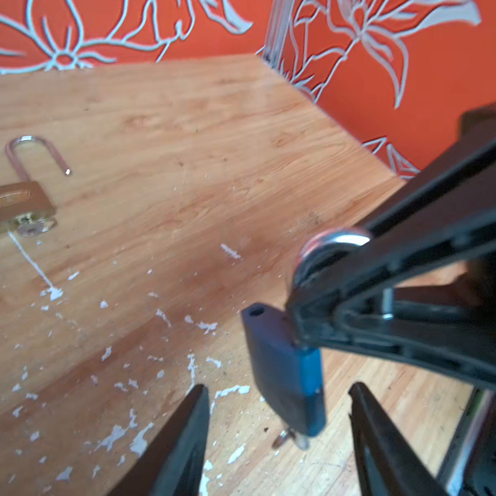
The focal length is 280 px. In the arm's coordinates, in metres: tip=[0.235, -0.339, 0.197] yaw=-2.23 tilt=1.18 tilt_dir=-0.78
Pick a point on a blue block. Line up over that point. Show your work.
Blue block: at (280, 368)
Spot straight below the gripper: (272, 402)
Error right in the image ≈ -0.001 m
Error up in the image ≈ 0.007 m
Image right, in the arm's axes = (cos(yaw), sin(yaw)) = (cos(-2.23), sin(-2.23)) = (-0.612, -0.790)
Image up, in the arm's axes = (-sin(yaw), cos(yaw)) = (0.790, -0.612)
Move = error right × image right + error up × image up = -0.001 × (-0.612, -0.790) + 0.007 × (0.790, -0.612) = (0.006, -0.003) m
Goal = tip + move = (0.235, -0.339) + (0.006, -0.003) = (0.241, -0.342) m
Distance to move = √(0.006² + (-0.003)²) = 0.007 m
Lined up before moving (within 0.02 m)? 0.007 < 0.02, so yes
